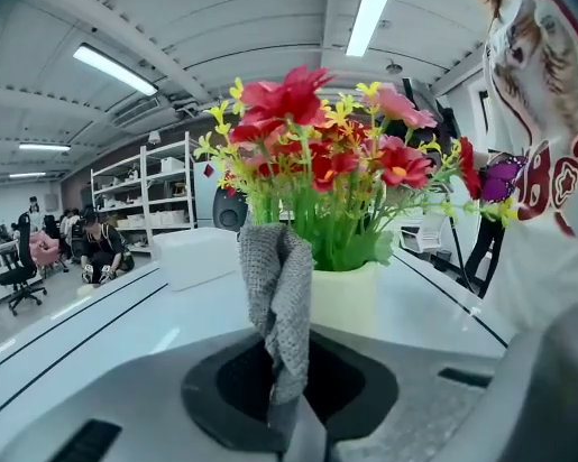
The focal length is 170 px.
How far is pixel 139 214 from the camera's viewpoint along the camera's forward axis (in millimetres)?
2580

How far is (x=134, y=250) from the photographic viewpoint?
8.693 feet

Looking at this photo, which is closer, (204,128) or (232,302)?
(232,302)

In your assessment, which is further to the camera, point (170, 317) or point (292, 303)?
point (170, 317)

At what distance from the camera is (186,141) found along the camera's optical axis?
2181 mm

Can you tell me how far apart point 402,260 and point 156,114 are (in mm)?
3965

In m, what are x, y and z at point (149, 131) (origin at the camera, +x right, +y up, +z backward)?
(-3.018, 2.243, -2.781)

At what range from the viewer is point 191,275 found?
0.222m

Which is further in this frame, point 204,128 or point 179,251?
point 204,128

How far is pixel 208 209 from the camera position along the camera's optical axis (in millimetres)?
2367

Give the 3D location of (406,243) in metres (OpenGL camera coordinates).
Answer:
(1.622, -0.162, -2.078)

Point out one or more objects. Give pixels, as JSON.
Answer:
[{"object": "cream flower pot", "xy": [346, 296]}, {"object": "grey knitted cloth", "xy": [277, 294]}]

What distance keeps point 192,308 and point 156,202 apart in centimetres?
318.1

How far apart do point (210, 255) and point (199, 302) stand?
0.245ft

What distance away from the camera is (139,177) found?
8.399 ft

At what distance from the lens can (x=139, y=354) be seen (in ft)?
0.328

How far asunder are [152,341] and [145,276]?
0.636ft

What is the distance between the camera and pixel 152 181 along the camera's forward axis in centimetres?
249.7
